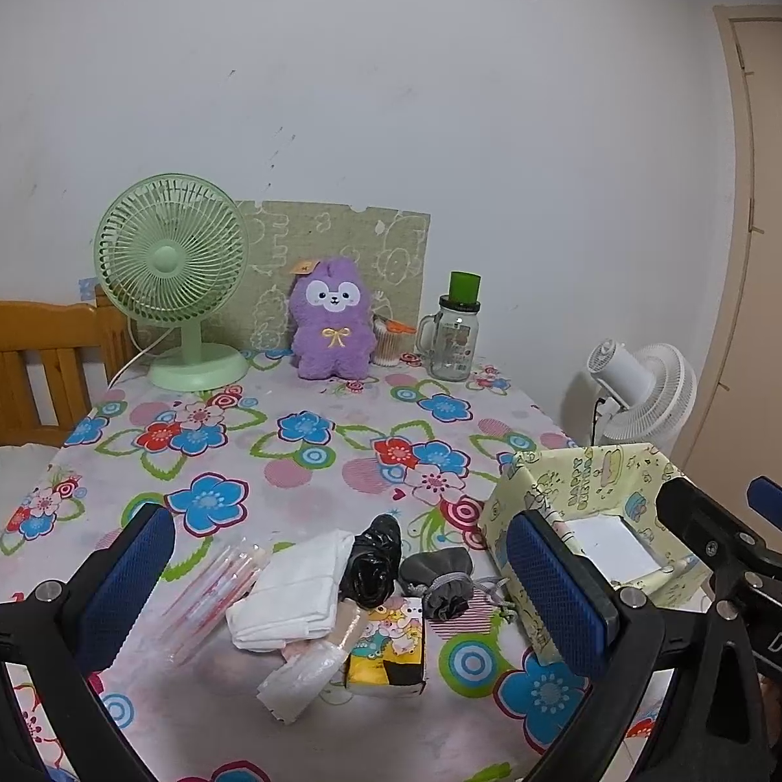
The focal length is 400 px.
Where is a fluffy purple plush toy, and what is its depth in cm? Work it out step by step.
Location: (329, 303)
Edges: (296, 322), (371, 317)
Span in pixels = √((371 - 296)² + (322 - 317)²) = 75 px
Real span ≈ 12.9 cm
Depth = focal length × real span / span in pixels = 400 × 12.9 / 75 = 68.8 cm
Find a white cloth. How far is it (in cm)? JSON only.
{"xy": [293, 598], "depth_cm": 21.0}
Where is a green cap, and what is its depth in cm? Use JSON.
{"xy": [462, 283], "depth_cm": 62.5}
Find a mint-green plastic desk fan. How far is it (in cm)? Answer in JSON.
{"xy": [171, 239], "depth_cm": 44.9}
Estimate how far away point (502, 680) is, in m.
0.21
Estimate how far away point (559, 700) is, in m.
0.19
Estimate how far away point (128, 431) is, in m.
0.47
